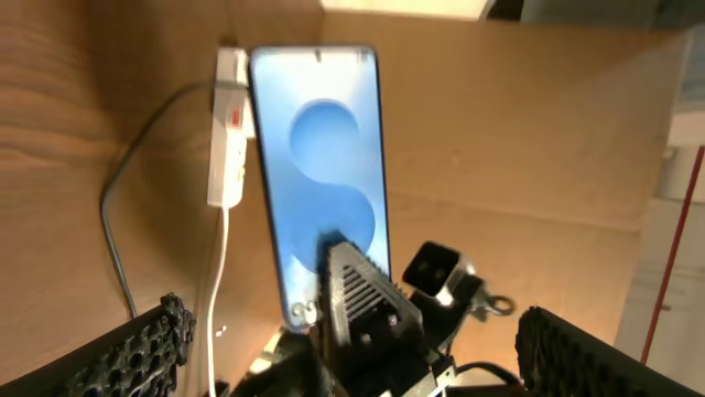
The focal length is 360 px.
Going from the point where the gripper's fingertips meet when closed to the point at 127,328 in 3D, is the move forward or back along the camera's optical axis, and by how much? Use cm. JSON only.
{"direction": "back", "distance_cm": 1.9}

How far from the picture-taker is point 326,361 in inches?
8.30

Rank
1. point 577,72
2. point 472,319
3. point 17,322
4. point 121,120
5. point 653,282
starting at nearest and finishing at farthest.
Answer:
point 17,322 < point 121,120 < point 577,72 < point 472,319 < point 653,282

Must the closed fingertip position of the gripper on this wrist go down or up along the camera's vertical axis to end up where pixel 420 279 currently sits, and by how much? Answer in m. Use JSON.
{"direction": "down", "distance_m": 0.027}

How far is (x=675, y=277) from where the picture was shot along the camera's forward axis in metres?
2.556

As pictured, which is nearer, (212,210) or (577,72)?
(212,210)

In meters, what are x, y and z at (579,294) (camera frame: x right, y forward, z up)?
(0.497, 0.784, -0.213)

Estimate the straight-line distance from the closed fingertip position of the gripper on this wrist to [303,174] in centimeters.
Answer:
11.4

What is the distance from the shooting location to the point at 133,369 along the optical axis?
0.253 ft

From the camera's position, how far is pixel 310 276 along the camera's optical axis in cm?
20.9

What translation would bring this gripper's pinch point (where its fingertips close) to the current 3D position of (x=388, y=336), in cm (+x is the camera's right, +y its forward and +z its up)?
(2.1, 12.5, -5.1)

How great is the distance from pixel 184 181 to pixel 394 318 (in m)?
0.320

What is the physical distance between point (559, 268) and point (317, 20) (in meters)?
0.782

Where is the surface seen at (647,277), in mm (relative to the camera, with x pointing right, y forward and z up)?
(2067, 2506, -557)

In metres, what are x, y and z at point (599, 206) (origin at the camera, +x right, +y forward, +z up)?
(0.521, 0.756, -0.017)

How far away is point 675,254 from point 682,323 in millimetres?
642

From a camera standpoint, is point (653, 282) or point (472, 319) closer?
point (472, 319)

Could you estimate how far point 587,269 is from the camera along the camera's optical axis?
0.775 metres

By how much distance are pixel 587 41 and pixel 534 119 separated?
0.603 ft

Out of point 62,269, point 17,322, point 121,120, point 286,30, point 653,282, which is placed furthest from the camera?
point 653,282

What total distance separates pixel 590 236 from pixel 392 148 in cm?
47.2

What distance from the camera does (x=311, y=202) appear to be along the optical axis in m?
0.201

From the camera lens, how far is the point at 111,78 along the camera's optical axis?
11.88 inches

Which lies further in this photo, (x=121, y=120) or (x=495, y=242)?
(x=495, y=242)

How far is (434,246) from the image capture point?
10.93 inches

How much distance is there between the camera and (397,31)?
821 mm

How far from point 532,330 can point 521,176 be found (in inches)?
30.24
